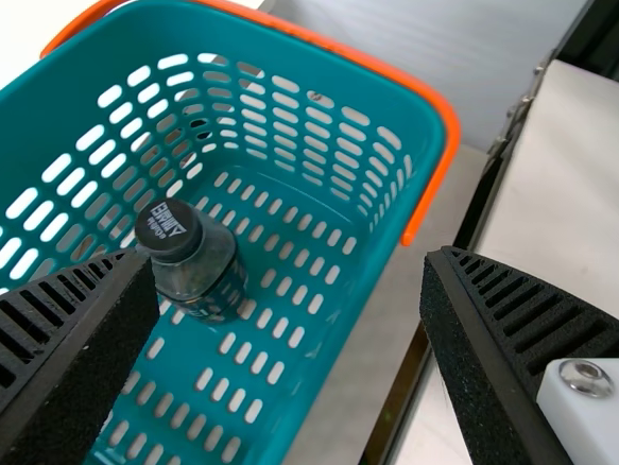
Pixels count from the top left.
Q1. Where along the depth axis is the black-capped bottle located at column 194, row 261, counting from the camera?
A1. 28.2 cm

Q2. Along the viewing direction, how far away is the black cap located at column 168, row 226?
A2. 26.0 cm

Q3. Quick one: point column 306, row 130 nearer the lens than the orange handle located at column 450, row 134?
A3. Nope

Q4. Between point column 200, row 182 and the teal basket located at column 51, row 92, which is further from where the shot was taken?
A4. Point column 200, row 182

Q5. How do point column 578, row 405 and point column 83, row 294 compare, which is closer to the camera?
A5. Point column 578, row 405

